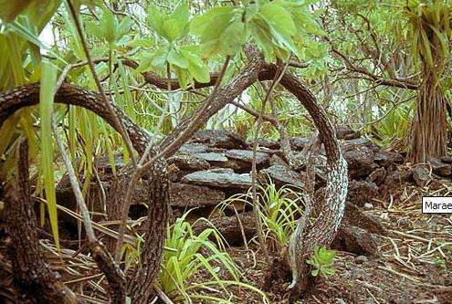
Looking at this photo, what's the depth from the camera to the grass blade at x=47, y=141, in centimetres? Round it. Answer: Roughly 325 centimetres.
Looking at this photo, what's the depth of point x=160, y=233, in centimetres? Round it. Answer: Roughly 363 centimetres.
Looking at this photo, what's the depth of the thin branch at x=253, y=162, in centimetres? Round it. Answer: Roughly 452 centimetres.
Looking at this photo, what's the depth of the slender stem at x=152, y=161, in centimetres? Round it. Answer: Roughly 335 centimetres.
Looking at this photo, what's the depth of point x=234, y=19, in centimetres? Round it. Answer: Roughly 303 centimetres.
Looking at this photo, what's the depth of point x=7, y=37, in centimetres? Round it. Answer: Roughly 356 centimetres.
